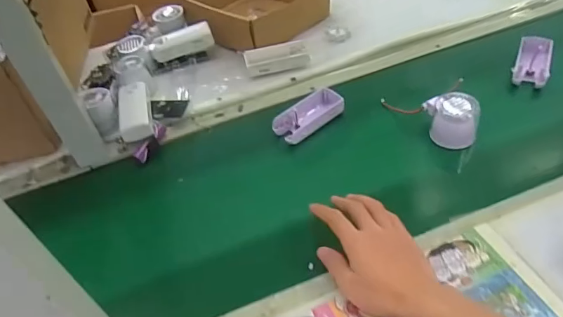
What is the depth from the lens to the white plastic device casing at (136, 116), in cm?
67.7
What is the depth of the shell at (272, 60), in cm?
74.3
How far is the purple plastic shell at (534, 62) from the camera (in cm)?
67.5
